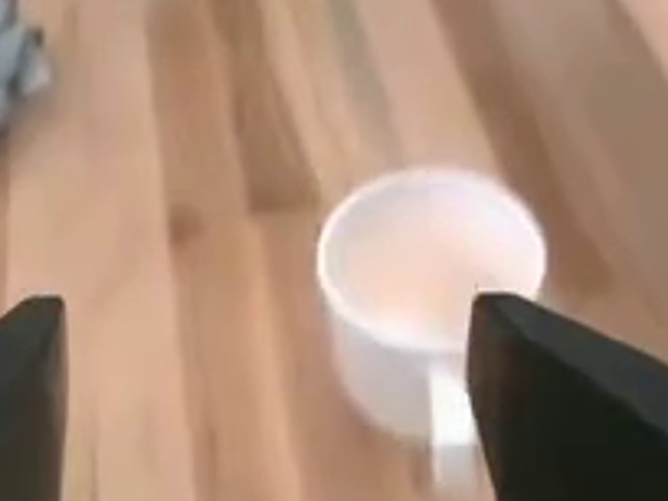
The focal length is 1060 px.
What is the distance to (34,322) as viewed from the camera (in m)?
0.096

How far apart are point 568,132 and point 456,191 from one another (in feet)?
0.523

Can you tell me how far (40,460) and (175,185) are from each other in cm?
49.7

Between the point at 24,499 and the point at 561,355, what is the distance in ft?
0.151

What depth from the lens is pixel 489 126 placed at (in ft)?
1.937

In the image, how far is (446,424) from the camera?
0.406 meters

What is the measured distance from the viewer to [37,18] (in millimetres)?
681

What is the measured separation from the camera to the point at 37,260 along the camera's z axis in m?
0.557

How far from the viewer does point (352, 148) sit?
58.8 cm

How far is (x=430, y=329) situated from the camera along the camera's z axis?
0.476 metres

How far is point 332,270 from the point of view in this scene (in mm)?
432

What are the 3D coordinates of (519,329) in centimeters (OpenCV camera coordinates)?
(1.6, 0.7, 9.9)

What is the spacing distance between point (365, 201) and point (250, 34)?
24.6 cm

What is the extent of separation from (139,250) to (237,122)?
0.330ft

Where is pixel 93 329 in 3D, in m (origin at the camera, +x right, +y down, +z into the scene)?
(-0.122, 0.039, 0.529)

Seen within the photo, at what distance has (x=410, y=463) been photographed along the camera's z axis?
477 millimetres

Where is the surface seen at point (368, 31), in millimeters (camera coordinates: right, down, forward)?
(19, -133, 644)
